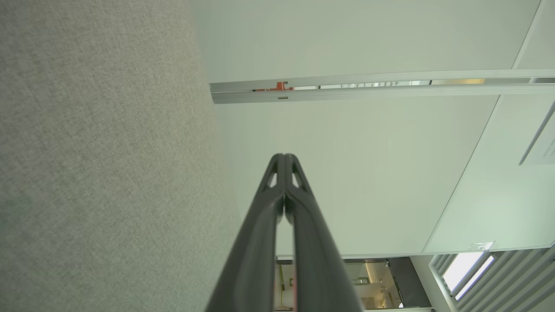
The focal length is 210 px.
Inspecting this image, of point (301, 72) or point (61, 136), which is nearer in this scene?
point (61, 136)

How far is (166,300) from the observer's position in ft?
0.74

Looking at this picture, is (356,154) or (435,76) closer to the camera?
(435,76)

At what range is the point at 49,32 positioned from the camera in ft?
0.40

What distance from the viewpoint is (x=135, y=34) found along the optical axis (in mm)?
195

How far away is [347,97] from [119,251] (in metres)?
0.71

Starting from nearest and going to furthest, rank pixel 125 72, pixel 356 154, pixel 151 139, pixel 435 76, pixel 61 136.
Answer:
1. pixel 61 136
2. pixel 125 72
3. pixel 151 139
4. pixel 435 76
5. pixel 356 154

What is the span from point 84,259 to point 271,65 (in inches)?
25.32

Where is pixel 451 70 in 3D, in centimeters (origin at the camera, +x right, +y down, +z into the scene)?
(54.6, -24.1, 64.7)

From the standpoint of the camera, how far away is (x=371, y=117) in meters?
0.75

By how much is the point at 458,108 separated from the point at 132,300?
37.91 inches

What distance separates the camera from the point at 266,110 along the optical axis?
754 mm

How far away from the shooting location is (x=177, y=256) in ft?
0.81

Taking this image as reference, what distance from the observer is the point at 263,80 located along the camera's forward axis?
27.61 inches

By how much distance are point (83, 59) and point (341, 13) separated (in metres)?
0.63

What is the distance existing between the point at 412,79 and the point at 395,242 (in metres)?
0.89

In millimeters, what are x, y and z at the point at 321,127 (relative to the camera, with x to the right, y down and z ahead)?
(161, -74, 778)

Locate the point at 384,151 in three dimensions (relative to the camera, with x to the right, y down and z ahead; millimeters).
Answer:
(417, 19, 821)

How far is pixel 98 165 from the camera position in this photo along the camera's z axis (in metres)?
0.15

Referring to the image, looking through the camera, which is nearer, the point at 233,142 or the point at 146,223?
the point at 146,223

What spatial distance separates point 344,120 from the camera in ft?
2.49

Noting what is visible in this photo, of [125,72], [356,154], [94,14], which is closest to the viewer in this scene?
[94,14]

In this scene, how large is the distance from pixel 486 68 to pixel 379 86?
33.2cm
